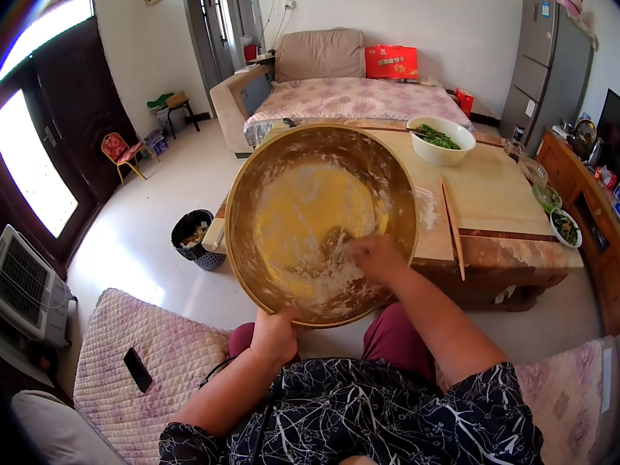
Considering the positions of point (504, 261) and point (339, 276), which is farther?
point (504, 261)

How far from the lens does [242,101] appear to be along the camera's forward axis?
5.028 feet

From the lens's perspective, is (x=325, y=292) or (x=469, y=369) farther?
(x=325, y=292)

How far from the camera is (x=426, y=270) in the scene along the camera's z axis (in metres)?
0.63

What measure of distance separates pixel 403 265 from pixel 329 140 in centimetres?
22.6

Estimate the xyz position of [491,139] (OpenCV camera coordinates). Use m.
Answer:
(0.992, -0.517, 0.959)

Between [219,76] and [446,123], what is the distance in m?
2.97

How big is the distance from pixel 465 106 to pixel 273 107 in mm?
1806

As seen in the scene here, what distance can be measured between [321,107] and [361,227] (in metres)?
1.35

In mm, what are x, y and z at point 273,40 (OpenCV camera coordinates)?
(-431, -1970, 1859)

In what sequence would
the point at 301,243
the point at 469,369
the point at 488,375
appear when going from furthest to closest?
1. the point at 301,243
2. the point at 469,369
3. the point at 488,375

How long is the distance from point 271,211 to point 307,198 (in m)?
0.07

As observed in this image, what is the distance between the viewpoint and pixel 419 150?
2.976ft

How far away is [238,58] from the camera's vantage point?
11.017ft

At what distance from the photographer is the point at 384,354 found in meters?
0.50

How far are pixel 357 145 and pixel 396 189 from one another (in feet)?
0.34

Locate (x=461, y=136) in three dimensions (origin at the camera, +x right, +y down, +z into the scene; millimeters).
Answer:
(643, -419, 815)

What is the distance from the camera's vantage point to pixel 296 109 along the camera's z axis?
4.967 feet

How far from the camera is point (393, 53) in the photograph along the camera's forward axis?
1597mm

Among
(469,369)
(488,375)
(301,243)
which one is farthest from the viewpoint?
(301,243)

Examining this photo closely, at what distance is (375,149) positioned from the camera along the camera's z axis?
0.36m

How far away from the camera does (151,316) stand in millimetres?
697
